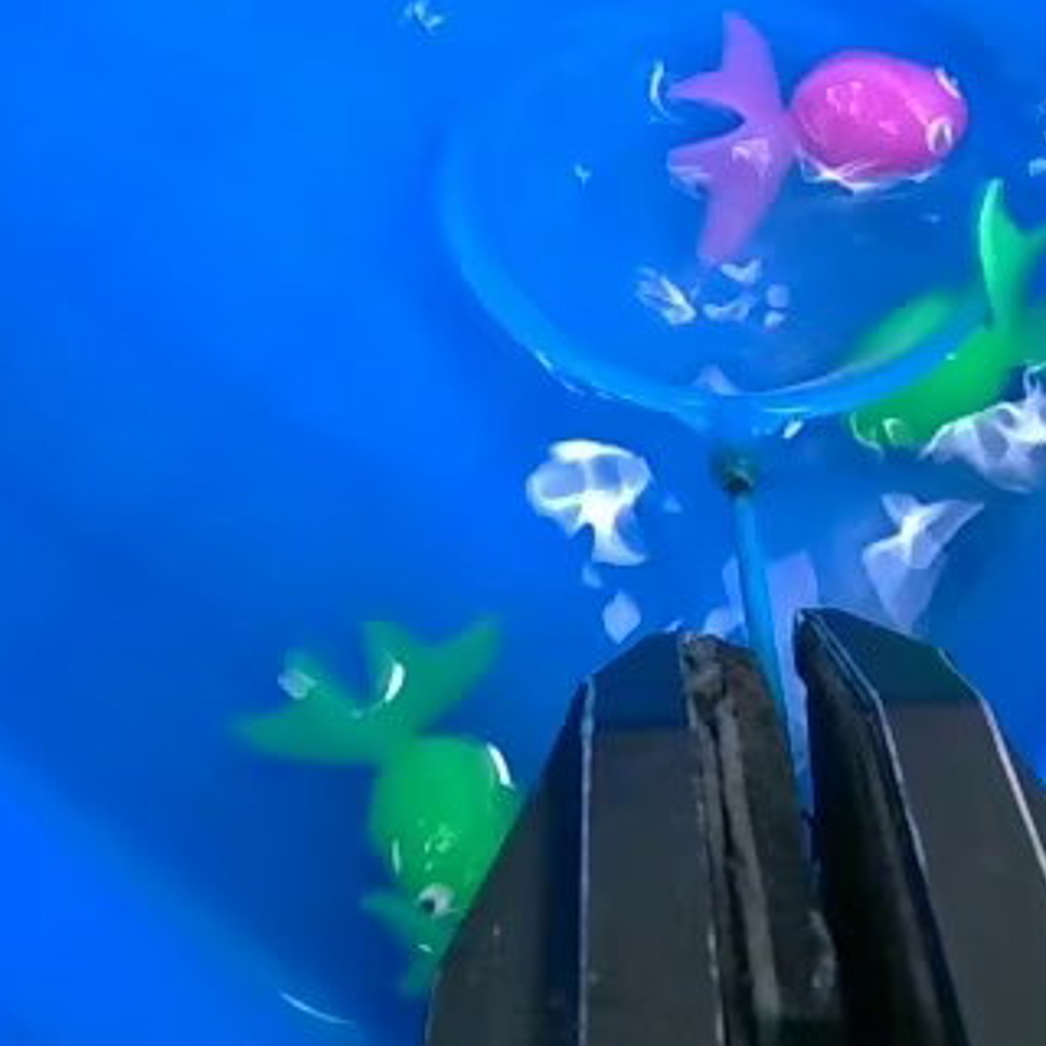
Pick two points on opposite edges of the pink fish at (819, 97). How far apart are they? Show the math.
Physical span ≈ 3.7 cm
Edges: (668, 162), (906, 61)
Span in pixels = √((906 - 668)² + (162 - 61)²) = 259 px
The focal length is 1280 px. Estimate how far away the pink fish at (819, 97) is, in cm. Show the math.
Depth = focal length × physical span / span in pixels = 1280 × 3.7 / 259 = 18.3 cm
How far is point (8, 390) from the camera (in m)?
0.167
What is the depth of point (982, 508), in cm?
16.8
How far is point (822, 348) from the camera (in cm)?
17.3
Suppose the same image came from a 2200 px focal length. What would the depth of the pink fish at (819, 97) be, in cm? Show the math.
Depth = focal length × physical span / span in pixels = 2200 × 3.7 / 259 = 31.4 cm
